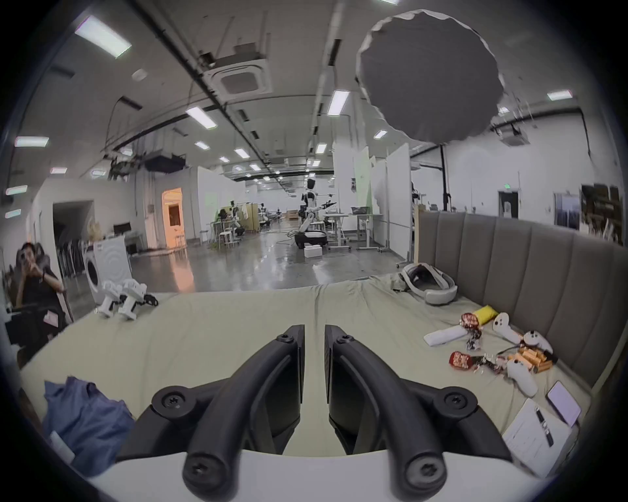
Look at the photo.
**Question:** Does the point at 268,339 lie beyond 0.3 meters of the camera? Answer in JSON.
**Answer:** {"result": true}

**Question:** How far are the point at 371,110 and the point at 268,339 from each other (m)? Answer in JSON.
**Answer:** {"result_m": 7.581}

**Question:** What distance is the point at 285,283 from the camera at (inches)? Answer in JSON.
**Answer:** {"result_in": 90.8}

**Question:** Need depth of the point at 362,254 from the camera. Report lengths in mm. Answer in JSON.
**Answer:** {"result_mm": 3459}

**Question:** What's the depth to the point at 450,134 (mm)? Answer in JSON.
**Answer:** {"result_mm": 746}

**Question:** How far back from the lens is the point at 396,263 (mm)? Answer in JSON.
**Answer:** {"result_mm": 2752}

